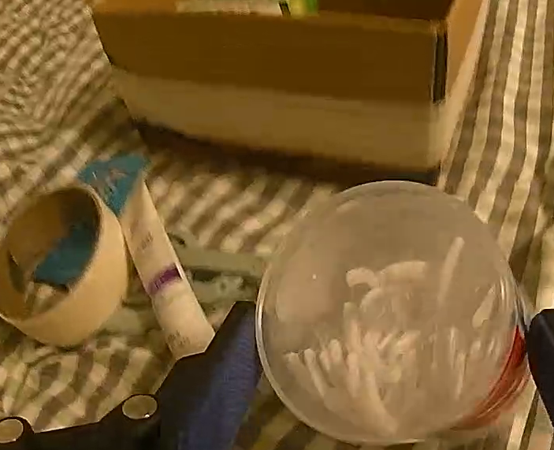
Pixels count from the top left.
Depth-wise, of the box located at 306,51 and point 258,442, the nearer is point 258,442.
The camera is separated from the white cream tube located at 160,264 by 21.2 cm.
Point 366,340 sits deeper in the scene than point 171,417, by 2.6 cm.
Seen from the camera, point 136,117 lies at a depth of 32.5 cm.
